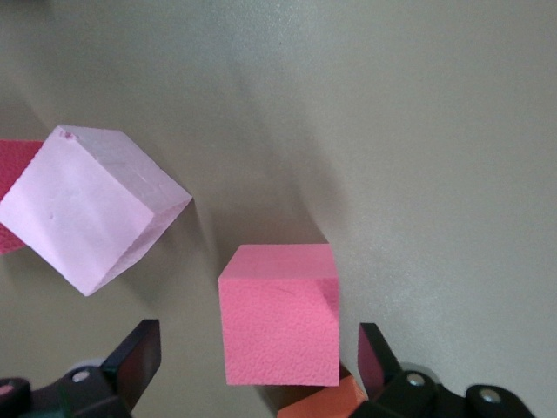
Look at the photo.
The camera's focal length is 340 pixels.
[request] The deep pink cube at x=280, y=326 is how far from the camera? (in centimeters) Roughly is fine. Leave out the unit.
[reply] 17
[request] Distance and direction, both horizontal and vertical, from the gripper's aim to the deep pink cube at x=280, y=326? (in centimeters) Roughly is fine. Leave out the unit. Count right and up as positive.
[reply] [1, 1]
